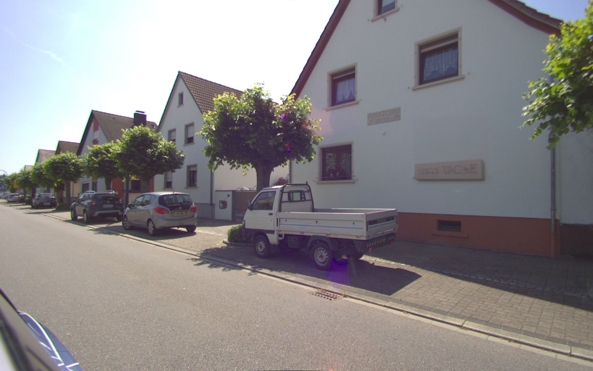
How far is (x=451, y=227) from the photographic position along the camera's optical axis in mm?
9189

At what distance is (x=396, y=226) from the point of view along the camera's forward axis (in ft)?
21.3

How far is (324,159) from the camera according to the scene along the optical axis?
41.3 feet

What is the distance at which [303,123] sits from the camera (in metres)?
9.84

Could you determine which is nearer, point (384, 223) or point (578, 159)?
point (384, 223)

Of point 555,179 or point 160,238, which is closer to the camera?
point 555,179

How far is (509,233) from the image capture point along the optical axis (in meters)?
8.07

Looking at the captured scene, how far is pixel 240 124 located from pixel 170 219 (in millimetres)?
4376

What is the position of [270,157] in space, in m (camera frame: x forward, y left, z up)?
(9.99, 0.69, 0.86)

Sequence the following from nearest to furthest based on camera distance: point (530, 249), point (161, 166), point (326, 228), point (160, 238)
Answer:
1. point (326, 228)
2. point (530, 249)
3. point (160, 238)
4. point (161, 166)

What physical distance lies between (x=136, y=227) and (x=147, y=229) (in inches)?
56.6

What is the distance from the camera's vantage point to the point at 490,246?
836 cm

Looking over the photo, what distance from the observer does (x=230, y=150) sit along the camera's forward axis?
10084 mm

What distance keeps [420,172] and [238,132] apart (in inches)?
233

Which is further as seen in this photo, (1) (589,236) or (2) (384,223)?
(1) (589,236)

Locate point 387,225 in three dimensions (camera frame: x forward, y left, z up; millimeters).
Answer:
(6155, -1909, -798)

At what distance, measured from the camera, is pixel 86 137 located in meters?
36.4

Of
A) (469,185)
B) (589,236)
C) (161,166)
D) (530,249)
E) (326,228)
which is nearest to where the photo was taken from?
(326,228)

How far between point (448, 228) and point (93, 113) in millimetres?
37652

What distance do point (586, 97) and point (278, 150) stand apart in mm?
7003

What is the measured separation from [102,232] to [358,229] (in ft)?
39.2

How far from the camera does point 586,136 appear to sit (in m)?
7.22

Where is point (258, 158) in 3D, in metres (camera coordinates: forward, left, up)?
(9.98, 1.08, 0.83)
